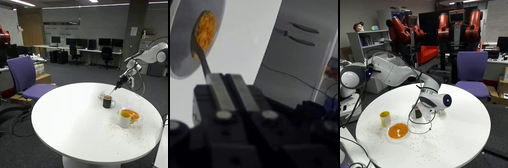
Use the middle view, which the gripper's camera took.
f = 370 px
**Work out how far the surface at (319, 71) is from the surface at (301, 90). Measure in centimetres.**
roughly 21.1 centimetres

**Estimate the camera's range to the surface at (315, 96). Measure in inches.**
The surface at (315, 96) sits about 110.6 inches away.

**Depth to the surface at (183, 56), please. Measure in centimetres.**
Looks like 25.4 centimetres.

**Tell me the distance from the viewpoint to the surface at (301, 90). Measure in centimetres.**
That's 280.2 centimetres.

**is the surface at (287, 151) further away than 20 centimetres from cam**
no

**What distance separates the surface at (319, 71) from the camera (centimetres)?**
I'd estimate 267.2 centimetres.

